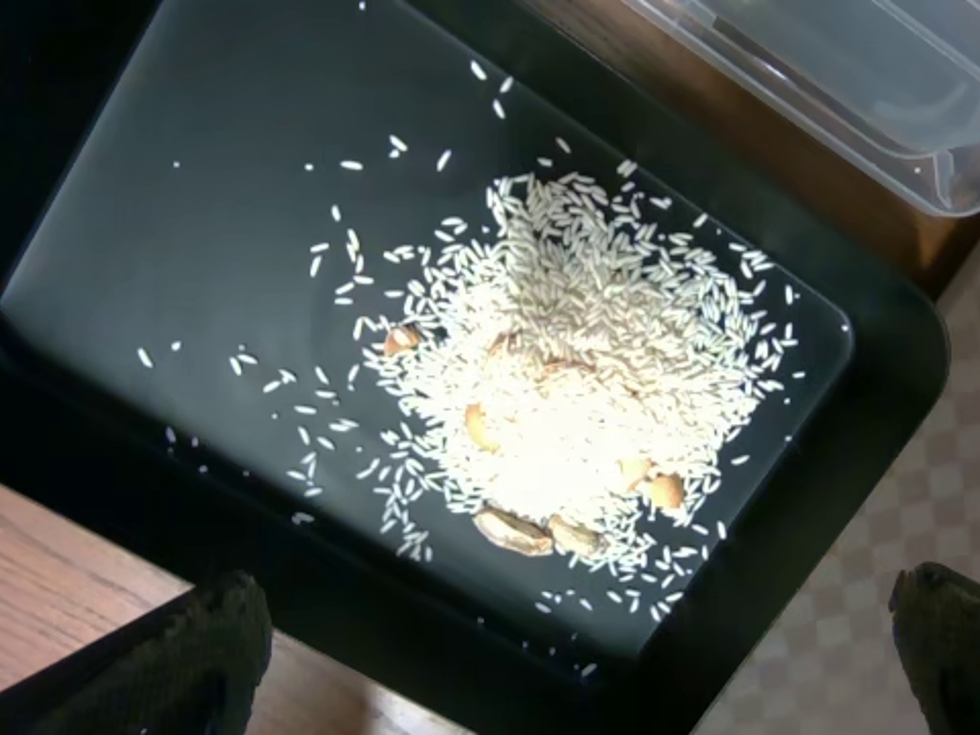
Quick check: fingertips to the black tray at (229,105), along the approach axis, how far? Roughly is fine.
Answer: roughly 0.15 m
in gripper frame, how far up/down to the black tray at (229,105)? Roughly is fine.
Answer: up 0.06 m
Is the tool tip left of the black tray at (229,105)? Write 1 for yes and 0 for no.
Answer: 0
